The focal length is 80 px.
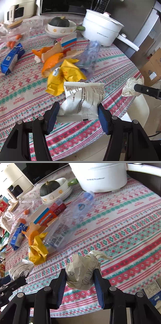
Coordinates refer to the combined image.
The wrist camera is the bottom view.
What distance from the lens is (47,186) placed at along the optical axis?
0.827ft

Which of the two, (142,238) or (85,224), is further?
(85,224)

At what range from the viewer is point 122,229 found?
170 mm

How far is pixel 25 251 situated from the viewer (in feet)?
0.93

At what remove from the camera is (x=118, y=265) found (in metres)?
0.15

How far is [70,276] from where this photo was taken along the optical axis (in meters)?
0.10

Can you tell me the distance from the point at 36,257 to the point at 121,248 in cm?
20.5

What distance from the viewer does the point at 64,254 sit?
0.672 ft

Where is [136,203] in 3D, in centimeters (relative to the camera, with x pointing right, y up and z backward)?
(16.3, 11.6, -17.6)

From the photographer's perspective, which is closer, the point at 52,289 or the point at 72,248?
the point at 52,289

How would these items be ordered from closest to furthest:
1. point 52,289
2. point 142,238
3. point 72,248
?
point 52,289 < point 142,238 < point 72,248

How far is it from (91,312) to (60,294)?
4.38 inches

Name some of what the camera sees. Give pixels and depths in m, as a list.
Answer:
- tablecloth [129,232]: 0.160 m

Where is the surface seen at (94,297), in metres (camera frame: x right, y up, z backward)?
(0.030, -0.108, -0.138)

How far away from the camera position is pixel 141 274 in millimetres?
119

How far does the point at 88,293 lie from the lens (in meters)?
0.14

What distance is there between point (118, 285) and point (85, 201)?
232 mm

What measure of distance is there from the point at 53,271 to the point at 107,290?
16.1cm
